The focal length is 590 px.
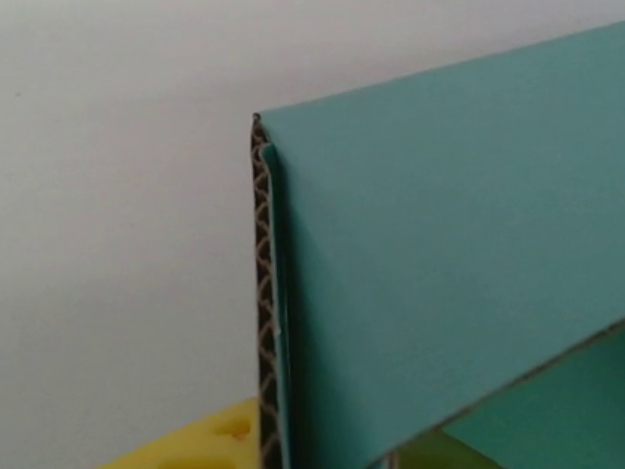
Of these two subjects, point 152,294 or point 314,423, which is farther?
point 152,294

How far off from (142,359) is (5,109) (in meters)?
0.084

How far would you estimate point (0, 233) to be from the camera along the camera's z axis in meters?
0.149

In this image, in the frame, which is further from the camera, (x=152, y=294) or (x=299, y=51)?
(x=299, y=51)

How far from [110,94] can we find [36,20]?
0.124ft

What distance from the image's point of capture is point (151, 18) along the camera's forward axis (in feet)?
0.618

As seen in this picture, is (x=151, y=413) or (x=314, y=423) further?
(x=151, y=413)

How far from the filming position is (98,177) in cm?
16.1

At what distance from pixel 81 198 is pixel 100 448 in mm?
65

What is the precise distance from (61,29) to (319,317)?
0.152m

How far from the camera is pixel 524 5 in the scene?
226mm

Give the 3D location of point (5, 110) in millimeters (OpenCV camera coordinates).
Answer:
(-89, -36, 164)

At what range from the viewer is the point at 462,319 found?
6.8cm

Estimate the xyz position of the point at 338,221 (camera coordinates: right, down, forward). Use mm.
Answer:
(4, -2, 86)

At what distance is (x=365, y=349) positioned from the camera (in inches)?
2.71

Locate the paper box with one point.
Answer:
(524,228)

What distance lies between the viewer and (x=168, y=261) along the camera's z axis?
0.506 feet

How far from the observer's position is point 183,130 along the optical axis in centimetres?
17.2
